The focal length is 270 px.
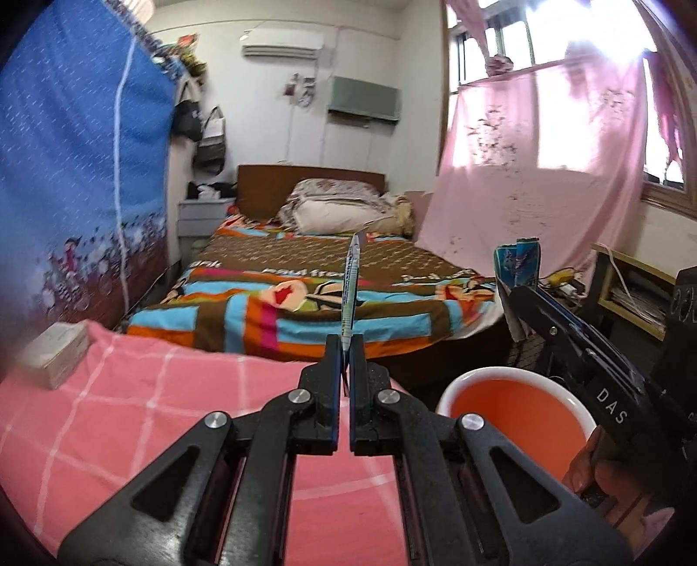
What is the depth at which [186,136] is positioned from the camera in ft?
4.844

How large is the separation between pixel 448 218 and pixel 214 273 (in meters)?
1.397

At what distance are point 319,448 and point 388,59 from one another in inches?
128.12

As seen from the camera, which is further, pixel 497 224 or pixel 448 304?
pixel 497 224

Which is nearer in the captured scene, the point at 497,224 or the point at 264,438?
the point at 264,438

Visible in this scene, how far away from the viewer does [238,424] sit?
0.068 m

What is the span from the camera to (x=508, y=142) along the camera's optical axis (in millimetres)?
1111

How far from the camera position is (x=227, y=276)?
2.857ft

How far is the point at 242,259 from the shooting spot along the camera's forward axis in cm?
116.5

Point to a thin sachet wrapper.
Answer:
(351, 288)

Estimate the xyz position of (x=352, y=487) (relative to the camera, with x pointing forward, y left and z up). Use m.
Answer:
(0.169, -0.007, -0.172)

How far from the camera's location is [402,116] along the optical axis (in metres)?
2.258

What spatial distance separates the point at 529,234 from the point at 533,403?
3.240 ft

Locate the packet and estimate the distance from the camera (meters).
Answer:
[517,264], 0.139 meters

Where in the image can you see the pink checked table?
(131, 418)

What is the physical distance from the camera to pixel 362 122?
7.762ft

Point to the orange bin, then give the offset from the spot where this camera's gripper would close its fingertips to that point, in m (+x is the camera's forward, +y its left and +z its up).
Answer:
(514, 418), offset (0.229, -0.308, -0.218)

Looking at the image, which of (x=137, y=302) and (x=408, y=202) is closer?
(x=137, y=302)

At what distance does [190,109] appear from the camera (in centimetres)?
135.4

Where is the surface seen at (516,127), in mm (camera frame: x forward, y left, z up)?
(1033, -916, 796)

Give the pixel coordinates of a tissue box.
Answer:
(57, 355)

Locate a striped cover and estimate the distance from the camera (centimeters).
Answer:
(327, 305), 68.6 centimeters

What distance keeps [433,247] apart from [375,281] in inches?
31.83
